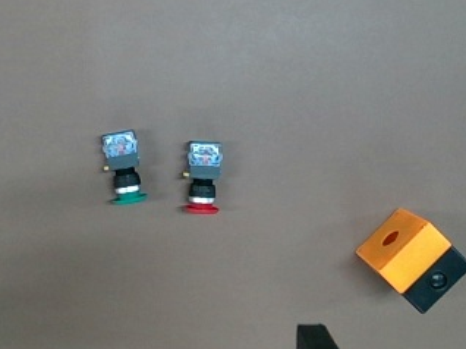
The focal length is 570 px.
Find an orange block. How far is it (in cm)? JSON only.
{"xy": [406, 244], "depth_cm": 57.0}
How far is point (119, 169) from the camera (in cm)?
61.7
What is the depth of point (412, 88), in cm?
62.9
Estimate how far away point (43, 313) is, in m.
0.649
